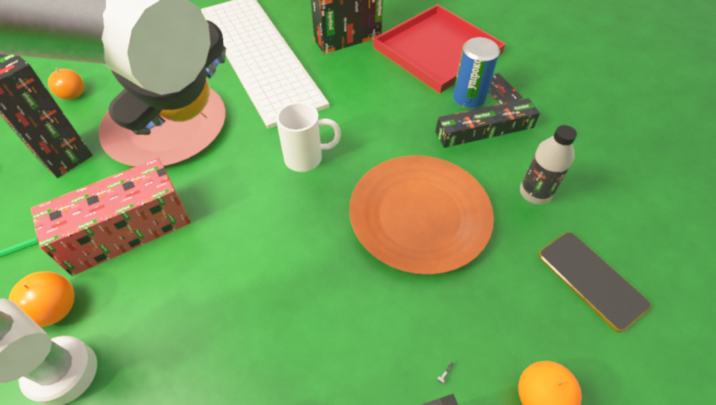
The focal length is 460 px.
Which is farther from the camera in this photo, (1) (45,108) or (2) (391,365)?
(1) (45,108)

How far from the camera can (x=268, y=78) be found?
0.953 meters

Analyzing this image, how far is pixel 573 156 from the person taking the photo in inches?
27.99

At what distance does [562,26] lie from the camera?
3.564 ft

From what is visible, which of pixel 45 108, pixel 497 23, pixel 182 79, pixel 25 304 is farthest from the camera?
pixel 497 23

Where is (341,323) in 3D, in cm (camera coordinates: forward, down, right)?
(66.5, 17.3, -2.4)

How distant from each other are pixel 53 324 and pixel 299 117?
0.486 m

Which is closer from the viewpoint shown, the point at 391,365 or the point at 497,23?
the point at 391,365

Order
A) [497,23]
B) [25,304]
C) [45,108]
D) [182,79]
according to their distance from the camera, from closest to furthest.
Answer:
[182,79]
[25,304]
[45,108]
[497,23]

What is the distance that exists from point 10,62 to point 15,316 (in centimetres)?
40.0

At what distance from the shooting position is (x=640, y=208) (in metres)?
0.783

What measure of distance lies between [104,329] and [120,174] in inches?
9.04

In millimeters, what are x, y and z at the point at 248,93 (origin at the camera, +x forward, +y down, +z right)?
(936, -220, -220)

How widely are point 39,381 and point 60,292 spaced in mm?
120

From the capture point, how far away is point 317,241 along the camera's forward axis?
29.32 inches

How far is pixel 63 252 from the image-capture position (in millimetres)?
666

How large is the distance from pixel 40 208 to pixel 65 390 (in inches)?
10.31

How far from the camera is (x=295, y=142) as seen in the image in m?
0.767

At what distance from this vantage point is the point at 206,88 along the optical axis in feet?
1.817

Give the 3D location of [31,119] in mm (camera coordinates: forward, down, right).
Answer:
(730, -131, -513)

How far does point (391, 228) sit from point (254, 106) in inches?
15.35

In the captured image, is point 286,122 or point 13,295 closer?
point 13,295

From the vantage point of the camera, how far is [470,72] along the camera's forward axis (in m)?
0.853
